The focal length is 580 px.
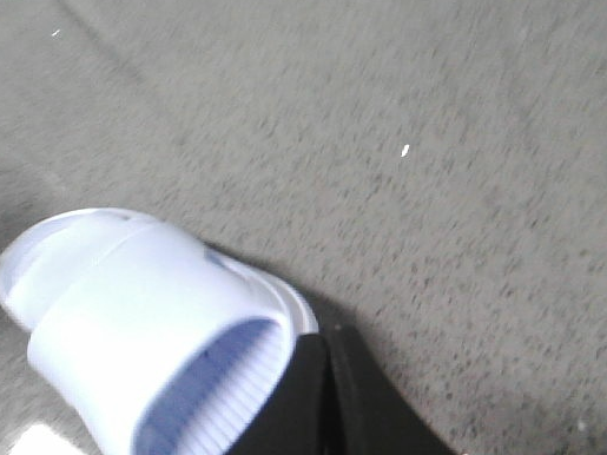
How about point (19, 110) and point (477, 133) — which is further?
point (19, 110)

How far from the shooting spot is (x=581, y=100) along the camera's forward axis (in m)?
0.31

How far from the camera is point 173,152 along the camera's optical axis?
473 millimetres

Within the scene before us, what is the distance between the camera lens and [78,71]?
656mm

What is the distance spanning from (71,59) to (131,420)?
576 mm

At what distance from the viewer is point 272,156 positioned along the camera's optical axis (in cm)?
41.0

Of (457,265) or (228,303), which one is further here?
(457,265)

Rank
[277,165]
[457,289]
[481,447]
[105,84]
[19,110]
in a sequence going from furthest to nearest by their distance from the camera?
[19,110] > [105,84] > [277,165] > [457,289] > [481,447]

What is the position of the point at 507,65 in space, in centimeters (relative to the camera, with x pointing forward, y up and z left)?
(35.1, 10.0, -12.6)

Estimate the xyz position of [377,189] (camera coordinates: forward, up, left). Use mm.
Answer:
(345, 23, -45)

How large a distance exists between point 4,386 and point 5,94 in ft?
1.45

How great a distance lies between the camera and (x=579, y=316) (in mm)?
246

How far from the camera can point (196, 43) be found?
1.850 ft

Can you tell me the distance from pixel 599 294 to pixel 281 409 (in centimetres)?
21.0

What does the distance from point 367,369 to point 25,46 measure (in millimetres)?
826

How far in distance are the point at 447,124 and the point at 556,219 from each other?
99 mm

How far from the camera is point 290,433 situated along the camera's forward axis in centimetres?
7.8

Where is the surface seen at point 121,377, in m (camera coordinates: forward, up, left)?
(0.230, -0.058, 0.070)

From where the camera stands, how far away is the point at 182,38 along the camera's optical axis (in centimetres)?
58.4

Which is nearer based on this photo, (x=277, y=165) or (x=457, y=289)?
(x=457, y=289)

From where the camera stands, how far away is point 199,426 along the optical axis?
0.778ft

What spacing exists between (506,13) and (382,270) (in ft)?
0.66

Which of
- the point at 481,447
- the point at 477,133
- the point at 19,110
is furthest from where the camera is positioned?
the point at 19,110
